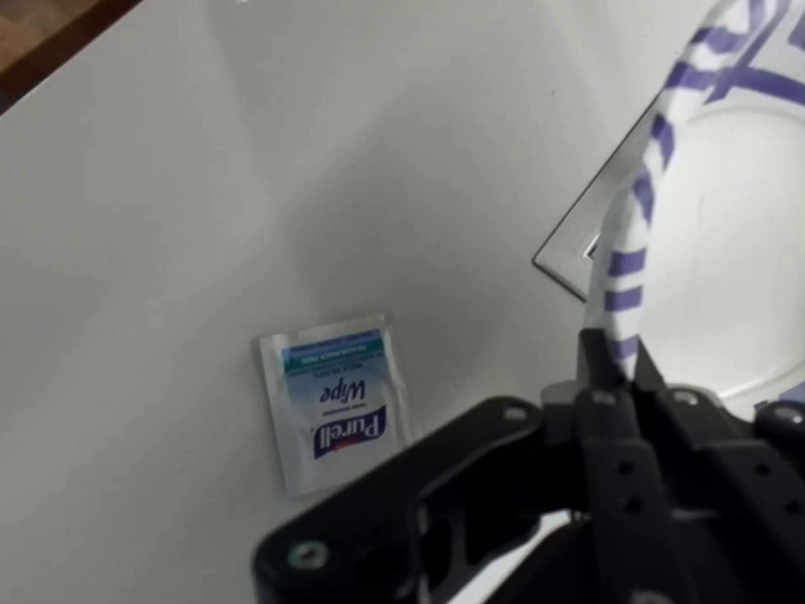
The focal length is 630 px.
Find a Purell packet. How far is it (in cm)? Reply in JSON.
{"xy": [338, 399], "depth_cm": 23.9}
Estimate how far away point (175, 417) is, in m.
0.23
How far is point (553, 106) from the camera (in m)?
0.29
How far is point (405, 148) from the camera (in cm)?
27.4
